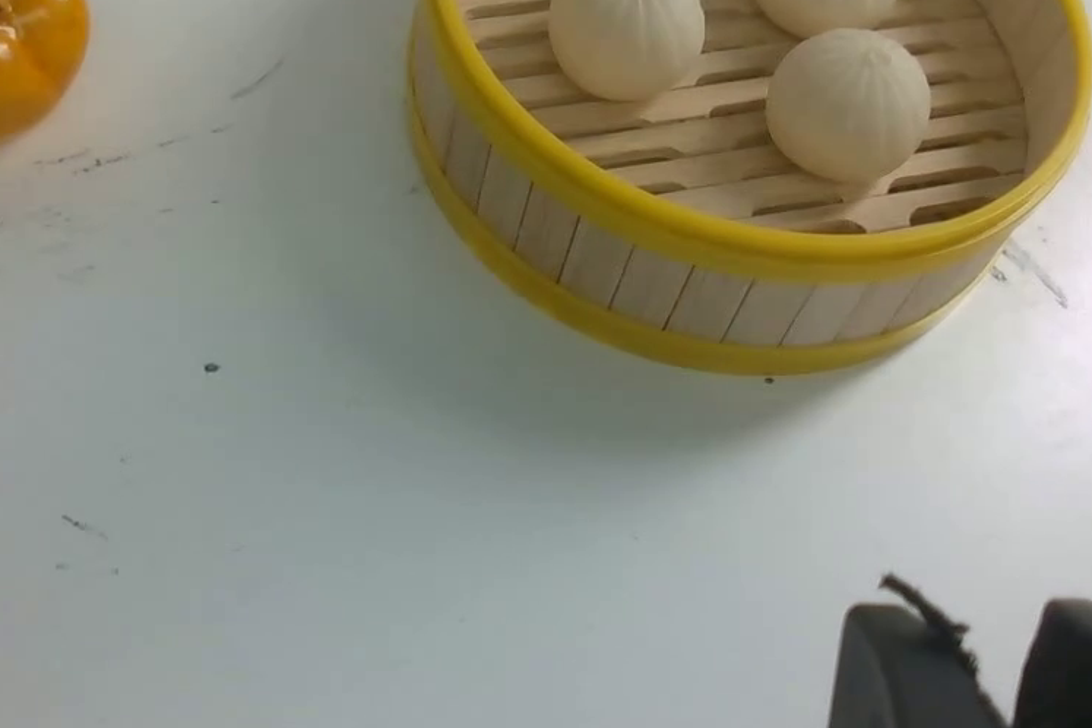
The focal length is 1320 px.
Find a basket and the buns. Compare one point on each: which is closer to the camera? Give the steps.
Basket: pixel (736, 252), depth ≈ 36.3 cm
Buns: pixel (624, 24), depth ≈ 40.5 cm
Compare the depths: 36.3 < 40.5
Answer: basket
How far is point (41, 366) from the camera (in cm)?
38.9
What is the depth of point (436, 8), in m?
0.394
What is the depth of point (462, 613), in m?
0.367
